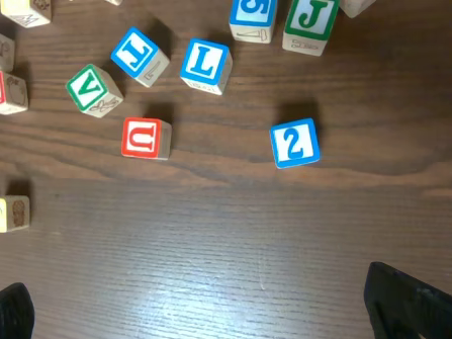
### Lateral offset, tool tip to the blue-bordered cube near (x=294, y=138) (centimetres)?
Estimate: 7.3 centimetres right.

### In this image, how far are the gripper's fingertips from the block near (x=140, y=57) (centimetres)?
I'd put it at 20.6 centimetres.

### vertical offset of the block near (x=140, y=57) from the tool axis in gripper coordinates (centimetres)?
The gripper should go 5.3 centimetres up.

